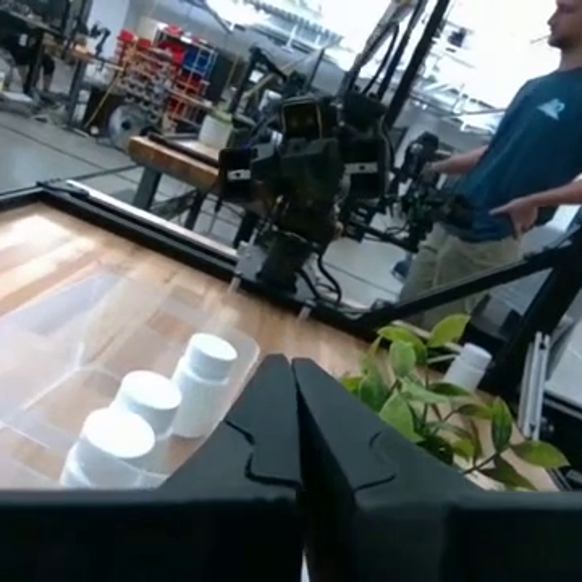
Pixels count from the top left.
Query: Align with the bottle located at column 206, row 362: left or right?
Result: left
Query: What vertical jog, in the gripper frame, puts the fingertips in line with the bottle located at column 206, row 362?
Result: down 114 millimeters
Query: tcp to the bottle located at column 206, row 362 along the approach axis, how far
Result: 233 millimeters
